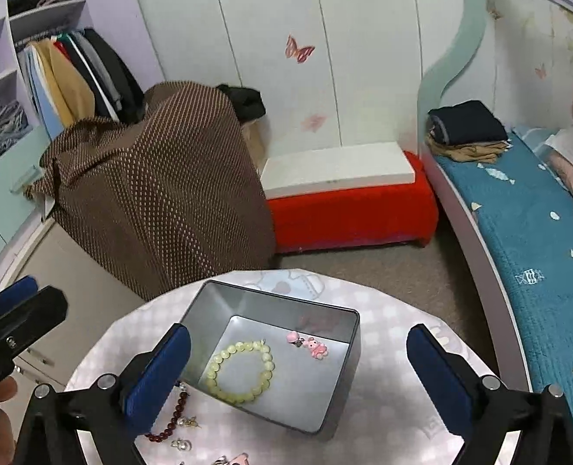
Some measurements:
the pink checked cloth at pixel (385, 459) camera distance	14.1 centimeters
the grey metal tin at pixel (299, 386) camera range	20.8 centimeters
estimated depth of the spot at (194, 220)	63.2 centimeters
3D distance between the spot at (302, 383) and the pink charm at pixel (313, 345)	3.8 centimeters
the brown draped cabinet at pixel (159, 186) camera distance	54.0 centimeters
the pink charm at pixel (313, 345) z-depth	23.1 centimeters
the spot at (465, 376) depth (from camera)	6.1 centimeters
